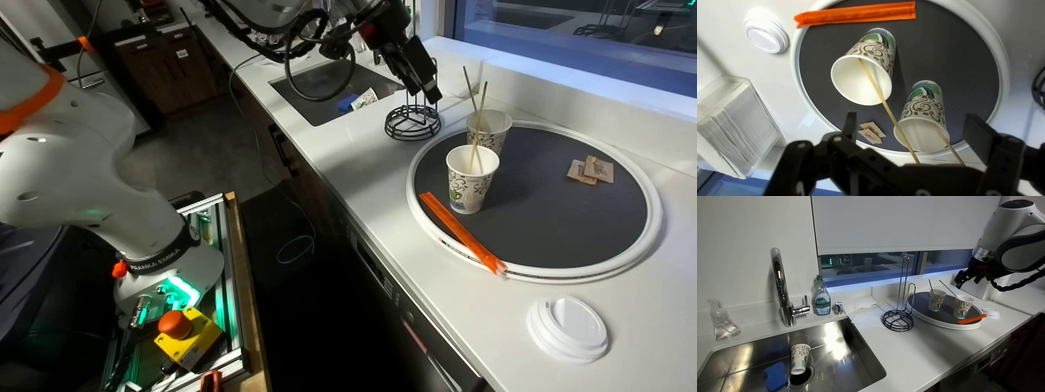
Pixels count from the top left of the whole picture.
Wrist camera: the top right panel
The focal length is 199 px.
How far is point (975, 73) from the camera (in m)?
0.348
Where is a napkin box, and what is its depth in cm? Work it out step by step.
Location: (737, 124)
Endpoints: (706, 87), (754, 168)
Apparent size = √((754 - 706)² + (168 - 87)²) = 94 px
Real size ≈ 28.6 cm
Depth = focal length × real size / apparent size = 199 × 28.6 / 94 = 60.5 cm
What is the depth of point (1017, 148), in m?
0.108
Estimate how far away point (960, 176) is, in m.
0.089
